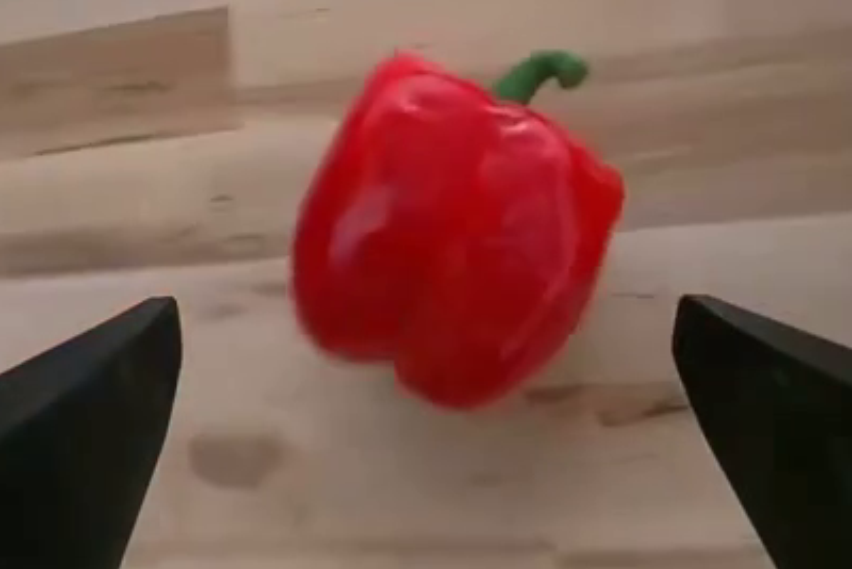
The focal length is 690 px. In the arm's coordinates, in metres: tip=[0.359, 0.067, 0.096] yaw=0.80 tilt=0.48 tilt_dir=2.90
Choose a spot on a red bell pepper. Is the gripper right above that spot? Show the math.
Red bell pepper: at (452, 229)
Going straight down, the gripper lands at: (480, 299)
Error right in the image ≈ -0.006 m
Error up in the image ≈ 0.016 m
Image right, in the arm's axes = (cos(yaw), sin(yaw)) = (cos(0.80), sin(0.80)) = (0.697, 0.717)
Image up, in the arm's axes = (-sin(yaw), cos(yaw)) = (-0.717, 0.697)
Move = error right * image right + error up * image up = -0.006 * (0.697, 0.717) + 0.016 * (-0.717, 0.697) = (-0.016, 0.007) m
Target = tip + move = (0.359, 0.067) + (-0.016, 0.007) = (0.343, 0.074) m
Length of the move = sqrt((-0.016)^2 + 0.007^2) = 0.017 m
Lined up (within 0.02 m)? 0.017 < 0.02, so yes
